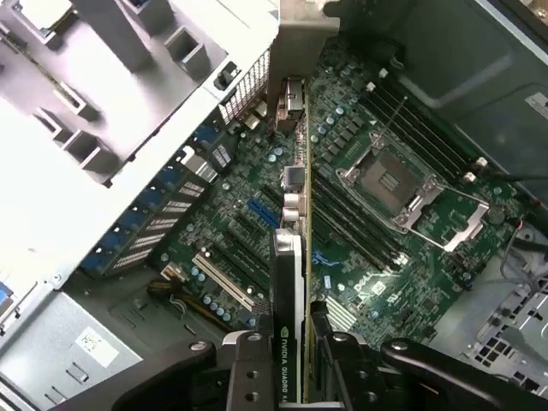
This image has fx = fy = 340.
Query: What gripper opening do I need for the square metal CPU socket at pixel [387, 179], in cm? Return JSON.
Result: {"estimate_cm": 4.7}
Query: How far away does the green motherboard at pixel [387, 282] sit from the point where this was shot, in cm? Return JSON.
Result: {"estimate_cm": 36.8}
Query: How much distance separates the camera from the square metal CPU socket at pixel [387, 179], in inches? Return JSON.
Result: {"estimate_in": 14.5}
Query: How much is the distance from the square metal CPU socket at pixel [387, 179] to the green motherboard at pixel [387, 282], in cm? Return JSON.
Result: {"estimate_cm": 11.3}
